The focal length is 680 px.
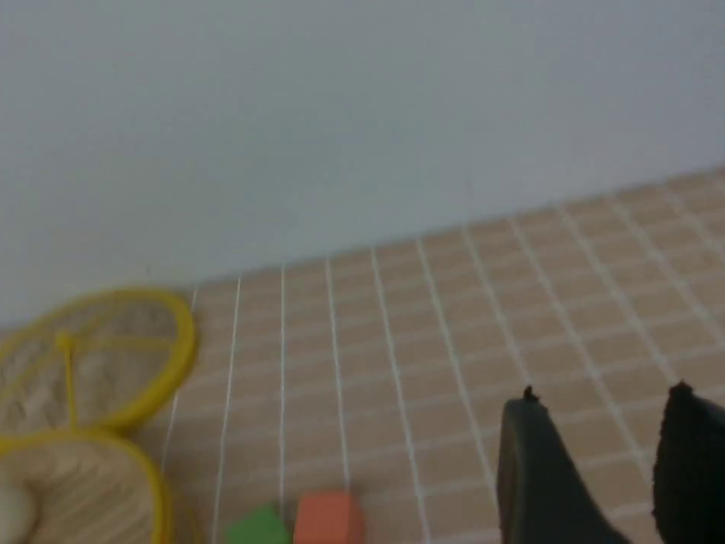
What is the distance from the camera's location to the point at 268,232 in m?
0.691

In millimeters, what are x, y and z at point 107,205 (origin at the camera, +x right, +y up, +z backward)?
(-247, 65, -655)

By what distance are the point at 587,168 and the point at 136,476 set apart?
493mm

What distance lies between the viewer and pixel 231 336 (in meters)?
0.649

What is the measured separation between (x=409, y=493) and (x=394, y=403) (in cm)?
8.4

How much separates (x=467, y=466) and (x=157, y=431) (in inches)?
10.45

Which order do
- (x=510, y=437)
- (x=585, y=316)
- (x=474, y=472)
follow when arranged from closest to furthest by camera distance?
(x=510, y=437)
(x=474, y=472)
(x=585, y=316)

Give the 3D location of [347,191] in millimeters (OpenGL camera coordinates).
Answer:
(-14, 79, -670)

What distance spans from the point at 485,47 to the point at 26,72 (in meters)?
0.390

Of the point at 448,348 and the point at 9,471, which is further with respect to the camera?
the point at 448,348

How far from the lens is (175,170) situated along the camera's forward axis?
25.11 inches

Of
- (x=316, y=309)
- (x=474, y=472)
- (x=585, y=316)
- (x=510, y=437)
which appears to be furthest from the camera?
(x=316, y=309)

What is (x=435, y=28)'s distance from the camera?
583 millimetres

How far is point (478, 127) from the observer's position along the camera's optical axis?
0.642 m

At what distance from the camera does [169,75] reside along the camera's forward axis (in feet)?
1.910

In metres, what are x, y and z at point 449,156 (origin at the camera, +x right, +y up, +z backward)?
(0.082, 0.109, -0.657)

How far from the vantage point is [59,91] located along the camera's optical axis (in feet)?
1.915

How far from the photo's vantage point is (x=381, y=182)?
667 millimetres

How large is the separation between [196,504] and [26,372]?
261mm

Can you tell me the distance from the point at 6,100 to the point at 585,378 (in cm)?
52.8

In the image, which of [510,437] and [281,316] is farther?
[281,316]

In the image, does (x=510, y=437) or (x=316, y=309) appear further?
(x=316, y=309)

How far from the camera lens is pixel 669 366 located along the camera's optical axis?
503 millimetres
